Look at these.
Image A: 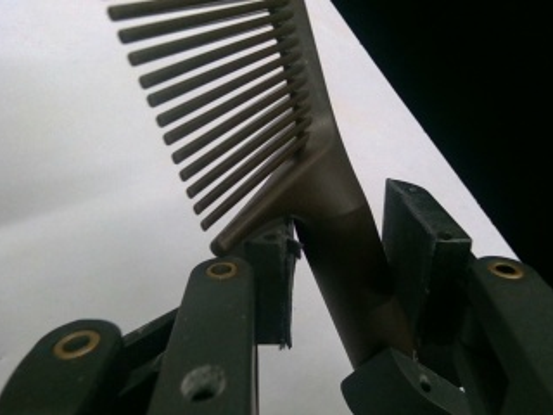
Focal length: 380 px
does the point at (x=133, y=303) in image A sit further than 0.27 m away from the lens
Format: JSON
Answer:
{"answer": false}
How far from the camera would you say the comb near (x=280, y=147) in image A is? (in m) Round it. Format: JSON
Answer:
{"answer_m": 0.10}
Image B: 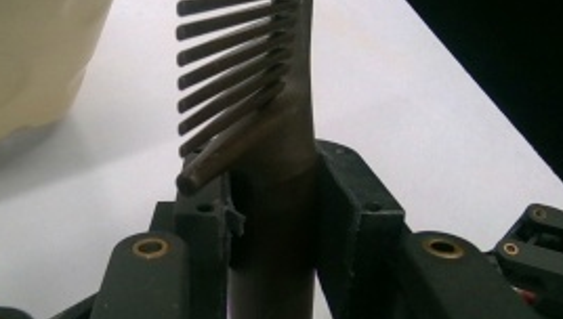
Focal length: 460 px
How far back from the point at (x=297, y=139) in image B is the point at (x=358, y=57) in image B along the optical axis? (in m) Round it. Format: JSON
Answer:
{"answer_m": 0.29}
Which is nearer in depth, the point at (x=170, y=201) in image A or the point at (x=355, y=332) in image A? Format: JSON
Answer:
{"answer": "point at (x=355, y=332) in image A"}
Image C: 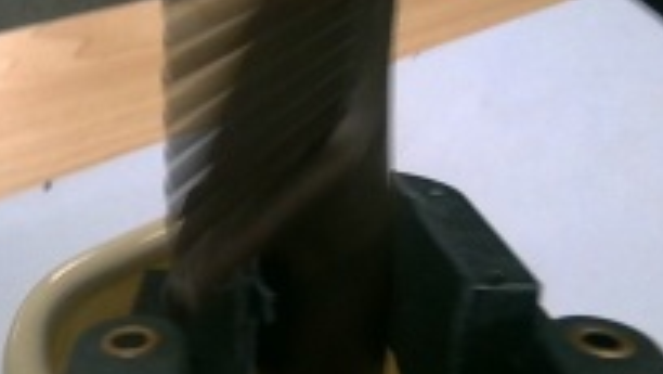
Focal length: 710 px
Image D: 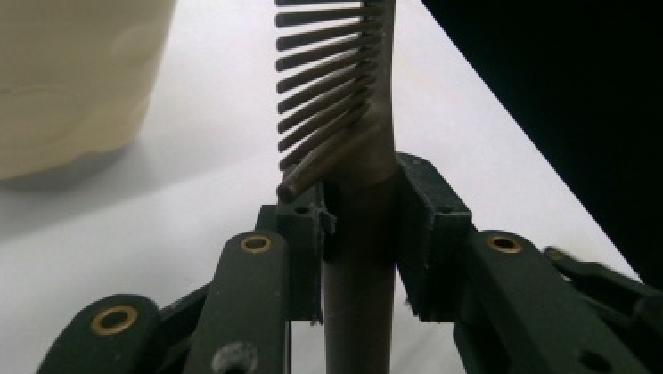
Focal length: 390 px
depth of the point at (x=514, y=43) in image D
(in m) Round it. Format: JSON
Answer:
{"answer_m": 0.97}
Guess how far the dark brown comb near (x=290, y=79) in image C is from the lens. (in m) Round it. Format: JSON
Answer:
{"answer_m": 0.08}
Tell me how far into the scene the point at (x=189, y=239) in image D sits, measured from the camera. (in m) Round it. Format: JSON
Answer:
{"answer_m": 0.20}
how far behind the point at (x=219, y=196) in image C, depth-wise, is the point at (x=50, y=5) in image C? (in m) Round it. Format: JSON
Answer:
{"answer_m": 1.22}
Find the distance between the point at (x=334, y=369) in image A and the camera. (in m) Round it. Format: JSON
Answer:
{"answer_m": 0.22}
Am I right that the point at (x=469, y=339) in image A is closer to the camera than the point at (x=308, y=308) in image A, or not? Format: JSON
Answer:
{"answer": true}
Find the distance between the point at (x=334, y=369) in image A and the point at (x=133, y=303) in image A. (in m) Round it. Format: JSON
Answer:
{"answer_m": 0.12}
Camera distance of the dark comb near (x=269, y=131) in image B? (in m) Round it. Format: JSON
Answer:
{"answer_m": 0.09}
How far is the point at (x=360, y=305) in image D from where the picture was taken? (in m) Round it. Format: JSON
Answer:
{"answer_m": 0.10}
